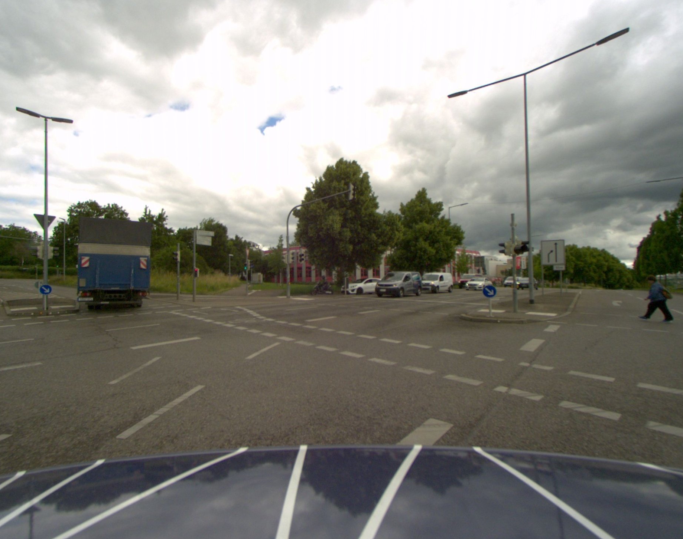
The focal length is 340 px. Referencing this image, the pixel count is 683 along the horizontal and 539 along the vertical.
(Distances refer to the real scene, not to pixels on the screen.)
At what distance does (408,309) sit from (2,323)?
15952mm

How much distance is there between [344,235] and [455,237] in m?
19.8

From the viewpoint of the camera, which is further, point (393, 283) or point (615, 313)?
point (393, 283)

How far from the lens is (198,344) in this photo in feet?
25.1

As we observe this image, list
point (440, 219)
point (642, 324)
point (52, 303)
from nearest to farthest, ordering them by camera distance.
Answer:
point (642, 324) → point (52, 303) → point (440, 219)

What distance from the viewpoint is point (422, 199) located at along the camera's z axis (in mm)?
44263

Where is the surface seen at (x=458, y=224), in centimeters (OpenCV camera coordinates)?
(1410, -552, 4393)

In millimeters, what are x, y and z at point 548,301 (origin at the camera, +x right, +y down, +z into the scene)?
(11225, 1801, 20038)

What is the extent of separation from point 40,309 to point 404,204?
3940 centimetres

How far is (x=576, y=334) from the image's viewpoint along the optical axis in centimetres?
992

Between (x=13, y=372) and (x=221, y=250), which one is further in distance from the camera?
(x=221, y=250)

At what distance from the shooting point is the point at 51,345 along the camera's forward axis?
7425mm

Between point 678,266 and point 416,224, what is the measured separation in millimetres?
25720

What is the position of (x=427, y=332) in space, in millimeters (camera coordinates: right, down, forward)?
(2364, 1786, 9852)

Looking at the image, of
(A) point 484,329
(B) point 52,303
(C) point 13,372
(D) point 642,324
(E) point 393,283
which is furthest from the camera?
(E) point 393,283

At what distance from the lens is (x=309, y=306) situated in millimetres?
16780

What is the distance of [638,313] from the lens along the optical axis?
1573 centimetres

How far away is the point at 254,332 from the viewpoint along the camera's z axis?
9.42 m

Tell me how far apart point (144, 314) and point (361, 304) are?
431 inches

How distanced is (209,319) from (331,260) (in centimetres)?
2170

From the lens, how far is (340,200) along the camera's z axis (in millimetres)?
30142

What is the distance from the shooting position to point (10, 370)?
5.36 m

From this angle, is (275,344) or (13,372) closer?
(13,372)
